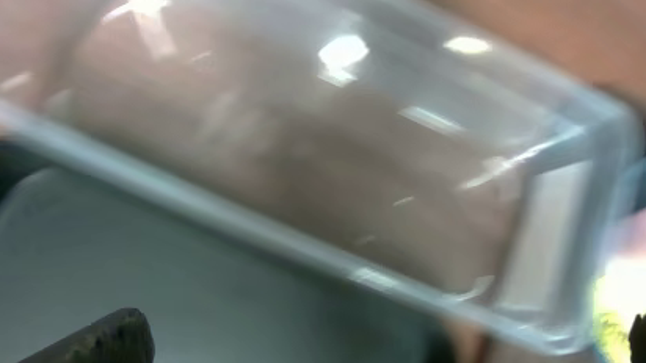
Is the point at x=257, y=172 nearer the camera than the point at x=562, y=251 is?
No.
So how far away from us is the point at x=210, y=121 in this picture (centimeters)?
Approx. 31.8 cm.
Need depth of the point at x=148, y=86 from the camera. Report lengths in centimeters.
Approx. 31.9 cm.
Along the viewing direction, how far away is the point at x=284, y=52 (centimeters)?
Approx. 33.2 cm.
